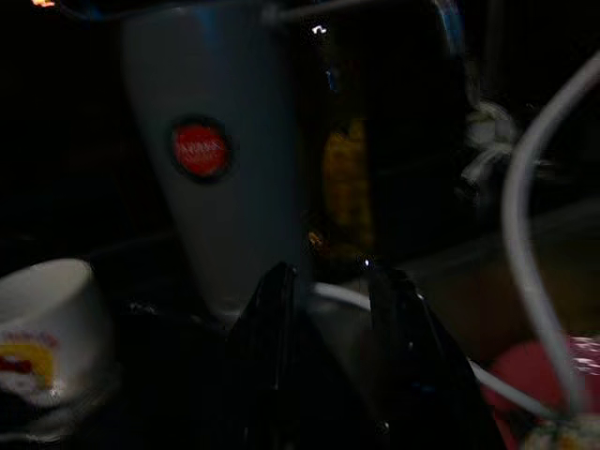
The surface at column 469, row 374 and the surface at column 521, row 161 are 271 mm apart.
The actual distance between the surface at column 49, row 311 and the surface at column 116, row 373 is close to 79 mm.
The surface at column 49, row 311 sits 246 mm from the camera.
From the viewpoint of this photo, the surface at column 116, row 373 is 294 mm away.
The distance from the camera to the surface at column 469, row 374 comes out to 70 mm.
